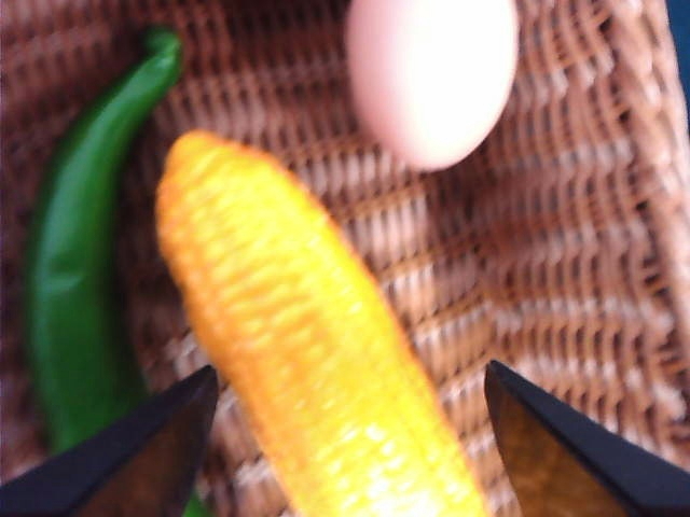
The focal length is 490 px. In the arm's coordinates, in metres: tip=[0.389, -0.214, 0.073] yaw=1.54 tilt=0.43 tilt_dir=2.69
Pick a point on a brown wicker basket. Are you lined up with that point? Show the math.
Brown wicker basket: at (561, 280)
Where the gripper would land: (357, 376)
Offset right in the image ≈ 0.062 m
Offset up in the image ≈ 0.024 m
Image right, in the arm's axes = (cos(yaw), sin(yaw)) = (cos(1.54), sin(1.54)) = (0.031, 1.000)
Image up, in the arm's axes = (-sin(yaw), cos(yaw)) = (-1.000, 0.031)
Move = offset right * image right + offset up * image up = 0.062 * (0.031, 1.000) + 0.024 * (-1.000, 0.031) = (-0.022, 0.063) m
Target = tip + move = (0.389, -0.214) + (-0.022, 0.063) = (0.367, -0.151) m
Distance to move = sqrt((-0.022)^2 + 0.063^2) = 0.067 m
Lined up (within 0.02 m)? 0.067 >= 0.02, so no
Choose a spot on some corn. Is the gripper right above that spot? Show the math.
Corn: at (314, 357)
Where the gripper would land: (357, 376)
Offset right in the image ≈ -0.012 m
Offset up in the image ≈ 0.007 m
Image right, in the arm's axes = (cos(yaw), sin(yaw)) = (cos(1.54), sin(1.54)) = (0.031, 1.000)
Image up, in the arm's axes = (-sin(yaw), cos(yaw)) = (-1.000, 0.031)
Move = offset right * image right + offset up * image up = -0.012 * (0.031, 1.000) + 0.007 * (-1.000, 0.031) = (-0.007, -0.012) m
Target = tip + move = (0.389, -0.214) + (-0.007, -0.012) = (0.382, -0.226) m
Distance to move = sqrt((-0.007)^2 + (-0.012)^2) = 0.014 m
Lined up (within 0.02 m)? 0.014 < 0.02, so yes
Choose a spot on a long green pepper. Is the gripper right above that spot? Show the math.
Long green pepper: at (76, 270)
Where the gripper would land: (357, 376)
Offset right in the image ≈ -0.068 m
Offset up in the image ≈ 0.027 m
Image right, in the arm's axes = (cos(yaw), sin(yaw)) = (cos(1.54), sin(1.54)) = (0.031, 1.000)
Image up, in the arm's axes = (-sin(yaw), cos(yaw)) = (-1.000, 0.031)
Move = offset right * image right + offset up * image up = -0.068 * (0.031, 1.000) + 0.027 * (-1.000, 0.031) = (-0.029, -0.067) m
Target = tip + move = (0.389, -0.214) + (-0.029, -0.067) = (0.360, -0.281) m
Distance to move = sqrt((-0.029)^2 + (-0.067)^2) = 0.073 m
Lined up (within 0.02 m)? 0.073 >= 0.02, so no
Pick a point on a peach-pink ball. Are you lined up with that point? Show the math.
Peach-pink ball: at (431, 75)
Where the gripper would land: (357, 376)
Offset right in the image ≈ 0.018 m
Offset up in the image ≈ 0.075 m
Image right, in the arm's axes = (cos(yaw), sin(yaw)) = (cos(1.54), sin(1.54)) = (0.031, 1.000)
Image up, in the arm's axes = (-sin(yaw), cos(yaw)) = (-1.000, 0.031)
Move = offset right * image right + offset up * image up = 0.018 * (0.031, 1.000) + 0.075 * (-1.000, 0.031) = (-0.074, 0.020) m
Target = tip + move = (0.389, -0.214) + (-0.074, 0.020) = (0.315, -0.194) m
Distance to move = sqrt((-0.074)^2 + 0.020^2) = 0.077 m
Lined up (within 0.02 m)? 0.077 >= 0.02, so no
